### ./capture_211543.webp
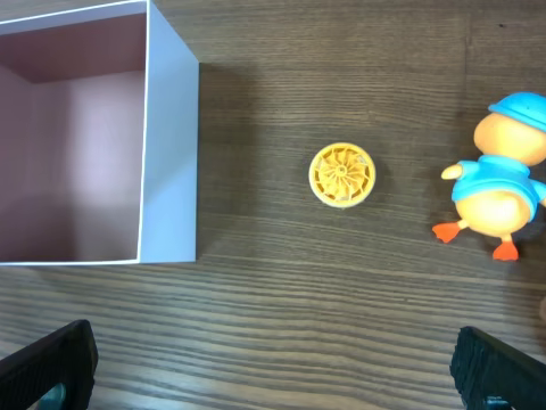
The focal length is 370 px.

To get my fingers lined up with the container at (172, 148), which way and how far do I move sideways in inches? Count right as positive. -3.4
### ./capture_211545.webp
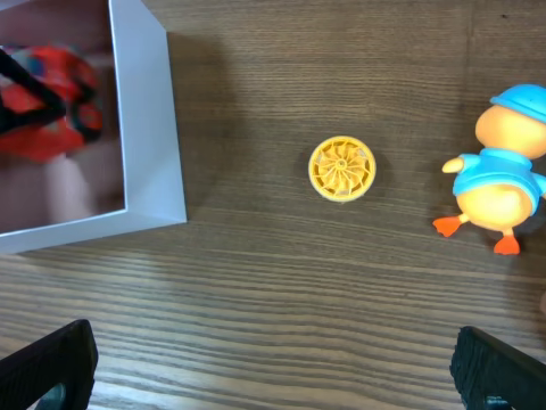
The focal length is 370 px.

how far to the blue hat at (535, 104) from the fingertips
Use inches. 9.6
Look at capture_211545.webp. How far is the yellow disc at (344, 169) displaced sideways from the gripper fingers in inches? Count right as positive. +1.9
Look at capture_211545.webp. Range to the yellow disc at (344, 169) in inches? 11.2
